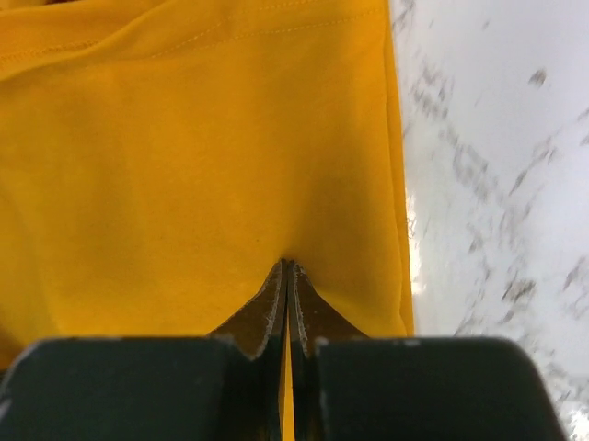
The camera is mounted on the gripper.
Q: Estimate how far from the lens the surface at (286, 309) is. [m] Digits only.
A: 0.103
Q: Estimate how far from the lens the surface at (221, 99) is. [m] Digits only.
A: 0.140
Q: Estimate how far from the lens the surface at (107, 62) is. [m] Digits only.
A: 0.140
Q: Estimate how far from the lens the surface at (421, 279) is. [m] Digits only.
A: 0.149
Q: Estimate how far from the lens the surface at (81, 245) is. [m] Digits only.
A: 0.153
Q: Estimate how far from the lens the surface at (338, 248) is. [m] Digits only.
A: 0.144
